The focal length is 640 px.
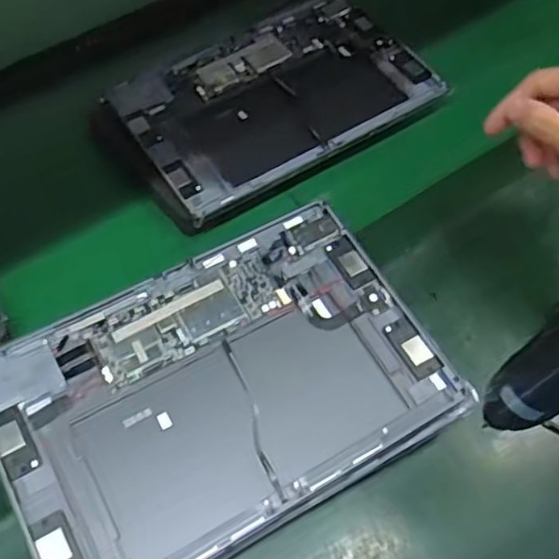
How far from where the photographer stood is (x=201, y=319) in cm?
40.0

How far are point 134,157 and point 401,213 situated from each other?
0.221 meters

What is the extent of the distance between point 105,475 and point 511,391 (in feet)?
0.727

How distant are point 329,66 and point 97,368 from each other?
1.131 feet

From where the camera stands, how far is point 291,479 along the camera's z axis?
14.15 inches

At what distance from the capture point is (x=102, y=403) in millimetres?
373

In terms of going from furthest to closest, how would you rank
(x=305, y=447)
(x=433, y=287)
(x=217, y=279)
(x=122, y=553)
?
(x=433, y=287) → (x=217, y=279) → (x=305, y=447) → (x=122, y=553)

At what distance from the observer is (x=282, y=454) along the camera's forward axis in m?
0.366

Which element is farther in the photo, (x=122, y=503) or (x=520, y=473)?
(x=520, y=473)

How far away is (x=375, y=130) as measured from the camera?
1.758ft

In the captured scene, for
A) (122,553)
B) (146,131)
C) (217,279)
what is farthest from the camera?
(146,131)

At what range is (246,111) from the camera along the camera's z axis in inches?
21.68

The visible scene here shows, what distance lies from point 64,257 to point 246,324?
0.186m

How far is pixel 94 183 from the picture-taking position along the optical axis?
21.14 inches

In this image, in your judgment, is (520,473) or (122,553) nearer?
(122,553)

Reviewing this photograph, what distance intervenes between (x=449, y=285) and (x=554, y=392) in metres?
0.214

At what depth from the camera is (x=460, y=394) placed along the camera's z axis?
382 millimetres

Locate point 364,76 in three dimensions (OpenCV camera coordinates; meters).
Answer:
(0.075, -0.179, 0.565)

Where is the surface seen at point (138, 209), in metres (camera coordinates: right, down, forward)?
(-0.114, -0.056, 0.515)

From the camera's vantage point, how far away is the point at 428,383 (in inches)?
15.24

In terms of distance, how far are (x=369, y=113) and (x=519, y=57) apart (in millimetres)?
453

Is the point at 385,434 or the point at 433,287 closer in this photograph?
the point at 385,434

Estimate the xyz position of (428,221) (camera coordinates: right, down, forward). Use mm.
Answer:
(120, -46, 510)
